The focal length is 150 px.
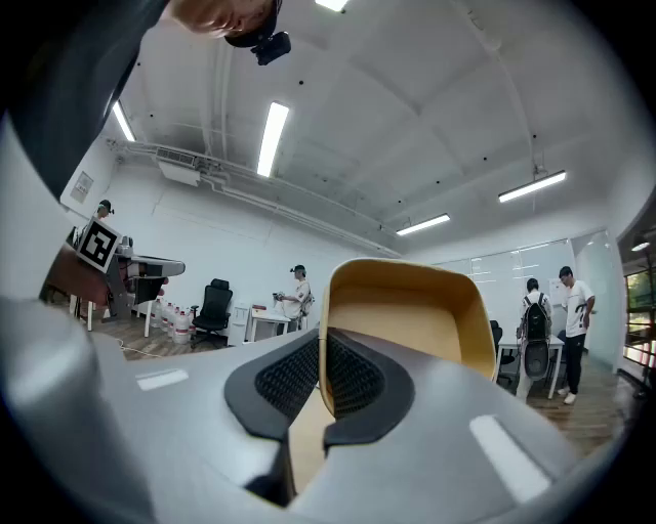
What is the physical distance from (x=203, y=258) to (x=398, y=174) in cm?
453.1

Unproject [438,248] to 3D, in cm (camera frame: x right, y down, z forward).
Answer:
(312.7, -26.1, 379.0)

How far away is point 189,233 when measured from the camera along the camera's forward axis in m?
2.613

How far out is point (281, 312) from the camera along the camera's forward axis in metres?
2.855

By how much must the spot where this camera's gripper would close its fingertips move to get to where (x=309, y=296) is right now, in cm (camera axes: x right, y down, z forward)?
(-32.8, 67.5, 271.2)

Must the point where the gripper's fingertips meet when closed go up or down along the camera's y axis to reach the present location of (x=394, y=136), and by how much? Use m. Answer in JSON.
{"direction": "up", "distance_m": 2.188}

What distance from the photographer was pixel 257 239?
331.3 centimetres

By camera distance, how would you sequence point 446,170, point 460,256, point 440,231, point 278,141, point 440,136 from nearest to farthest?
1. point 278,141
2. point 440,136
3. point 446,170
4. point 460,256
5. point 440,231

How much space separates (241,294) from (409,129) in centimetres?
442.7

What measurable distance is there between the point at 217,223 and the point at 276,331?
263.0cm

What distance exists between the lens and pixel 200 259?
8.736 ft

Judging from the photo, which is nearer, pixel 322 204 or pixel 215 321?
pixel 215 321

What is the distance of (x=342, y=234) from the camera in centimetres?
383.8

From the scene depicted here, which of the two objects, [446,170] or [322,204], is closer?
[446,170]

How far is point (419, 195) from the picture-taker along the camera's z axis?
3444 mm

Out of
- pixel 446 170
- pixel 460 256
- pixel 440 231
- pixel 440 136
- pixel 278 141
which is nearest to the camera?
pixel 278 141

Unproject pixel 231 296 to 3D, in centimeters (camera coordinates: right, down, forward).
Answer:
(-187.6, 76.3, 269.4)

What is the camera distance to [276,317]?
8.255ft

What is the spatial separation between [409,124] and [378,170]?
3.884ft

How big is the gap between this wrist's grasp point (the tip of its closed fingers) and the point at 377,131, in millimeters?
3163

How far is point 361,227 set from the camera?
14.942 feet

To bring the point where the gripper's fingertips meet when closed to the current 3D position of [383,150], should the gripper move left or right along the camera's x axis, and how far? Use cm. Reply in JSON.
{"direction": "right", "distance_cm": 109.6}

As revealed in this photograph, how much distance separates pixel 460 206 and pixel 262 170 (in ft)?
15.139

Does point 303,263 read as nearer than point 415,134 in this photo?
No

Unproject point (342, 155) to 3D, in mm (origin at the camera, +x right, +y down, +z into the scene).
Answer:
(321, -2075, 2778)

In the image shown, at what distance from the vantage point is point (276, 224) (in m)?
3.567

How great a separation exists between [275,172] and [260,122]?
133.8 centimetres
